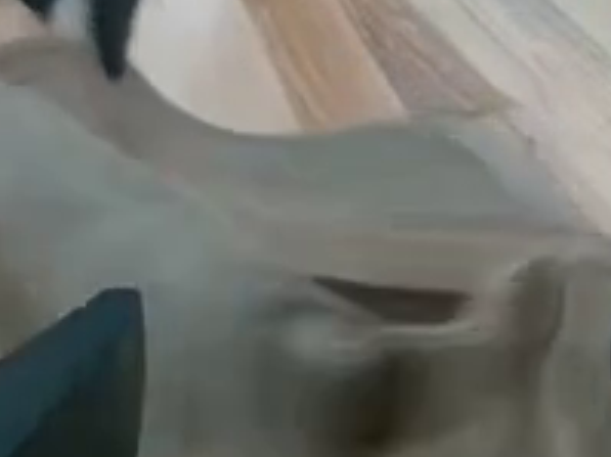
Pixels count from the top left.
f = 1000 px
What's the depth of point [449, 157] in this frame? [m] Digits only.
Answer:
0.376
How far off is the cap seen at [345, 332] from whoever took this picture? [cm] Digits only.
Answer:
24.8
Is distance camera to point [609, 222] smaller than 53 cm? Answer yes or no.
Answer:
yes
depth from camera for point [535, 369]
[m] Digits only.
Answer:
0.247
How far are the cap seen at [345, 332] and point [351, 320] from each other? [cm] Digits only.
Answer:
0.7
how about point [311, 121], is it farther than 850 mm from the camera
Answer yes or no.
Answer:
no
